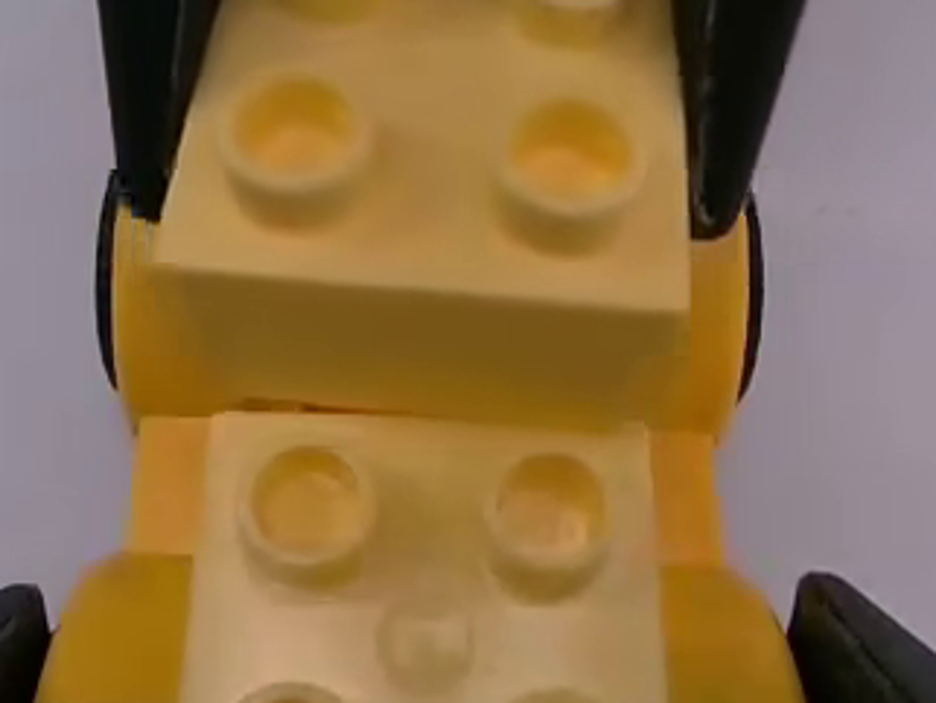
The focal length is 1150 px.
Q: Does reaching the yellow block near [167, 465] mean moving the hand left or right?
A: Left
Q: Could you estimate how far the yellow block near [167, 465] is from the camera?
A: 0.089 meters
